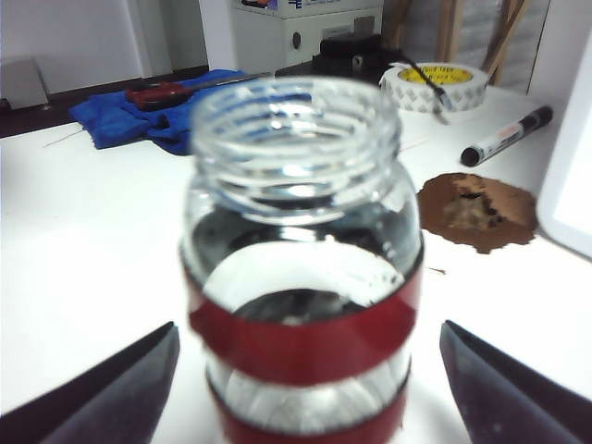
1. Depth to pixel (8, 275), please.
25.3 cm
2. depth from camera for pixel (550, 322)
20.5 cm
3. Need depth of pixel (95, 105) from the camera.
46.1 cm
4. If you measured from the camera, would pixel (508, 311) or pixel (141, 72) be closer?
pixel (508, 311)
